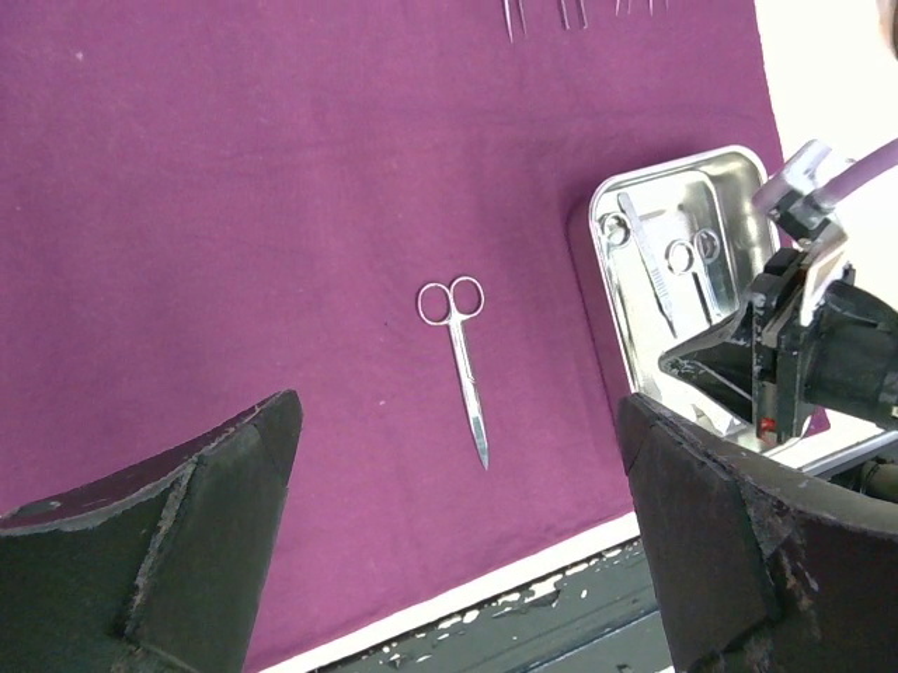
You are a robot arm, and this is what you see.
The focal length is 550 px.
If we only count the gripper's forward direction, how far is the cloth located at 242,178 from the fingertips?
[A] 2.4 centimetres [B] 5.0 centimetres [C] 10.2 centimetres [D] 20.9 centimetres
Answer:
[D]
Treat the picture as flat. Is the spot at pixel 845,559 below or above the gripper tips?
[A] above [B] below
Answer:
[B]
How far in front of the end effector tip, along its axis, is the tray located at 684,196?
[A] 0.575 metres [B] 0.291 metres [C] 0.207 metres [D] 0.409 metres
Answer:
[B]
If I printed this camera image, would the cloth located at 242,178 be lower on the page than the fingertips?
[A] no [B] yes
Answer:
[A]
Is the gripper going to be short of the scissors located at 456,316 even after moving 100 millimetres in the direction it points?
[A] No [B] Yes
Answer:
[B]
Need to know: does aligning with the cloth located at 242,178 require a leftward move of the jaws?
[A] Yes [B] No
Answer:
[A]
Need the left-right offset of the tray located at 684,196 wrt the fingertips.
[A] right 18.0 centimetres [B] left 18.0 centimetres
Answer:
[A]
